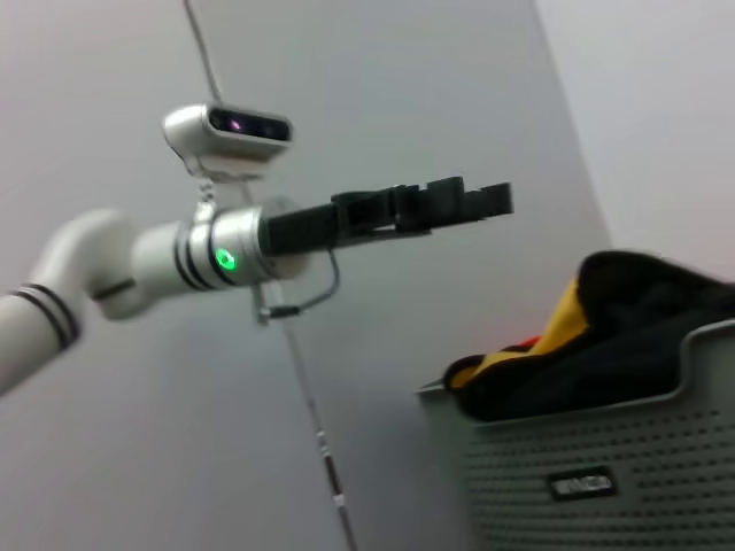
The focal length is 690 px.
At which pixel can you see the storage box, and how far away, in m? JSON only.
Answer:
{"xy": [610, 460], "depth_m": 0.478}

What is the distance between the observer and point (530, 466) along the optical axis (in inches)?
20.89

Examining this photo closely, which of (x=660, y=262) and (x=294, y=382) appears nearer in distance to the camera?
(x=660, y=262)

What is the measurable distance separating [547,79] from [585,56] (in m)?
0.049

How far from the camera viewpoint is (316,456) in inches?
28.58

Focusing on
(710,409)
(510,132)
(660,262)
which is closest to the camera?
(710,409)

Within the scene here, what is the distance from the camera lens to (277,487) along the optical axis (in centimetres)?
70.8

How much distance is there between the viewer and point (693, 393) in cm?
43.0

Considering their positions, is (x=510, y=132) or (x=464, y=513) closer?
(x=464, y=513)

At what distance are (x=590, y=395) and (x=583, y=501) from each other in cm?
8.5

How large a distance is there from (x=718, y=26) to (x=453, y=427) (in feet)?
1.413

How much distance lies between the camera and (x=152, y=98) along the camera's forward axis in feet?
2.307

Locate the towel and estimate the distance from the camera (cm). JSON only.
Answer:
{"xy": [559, 323], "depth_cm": 54.2}

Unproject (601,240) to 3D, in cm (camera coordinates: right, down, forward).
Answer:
(26.4, -4.3, 81.6)

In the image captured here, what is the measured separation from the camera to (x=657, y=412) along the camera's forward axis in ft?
1.464

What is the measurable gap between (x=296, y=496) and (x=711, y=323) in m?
0.446

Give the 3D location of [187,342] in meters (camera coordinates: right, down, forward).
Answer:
(-0.188, 0.065, 0.697)

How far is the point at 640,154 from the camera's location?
0.748 meters

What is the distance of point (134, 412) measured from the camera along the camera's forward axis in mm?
678
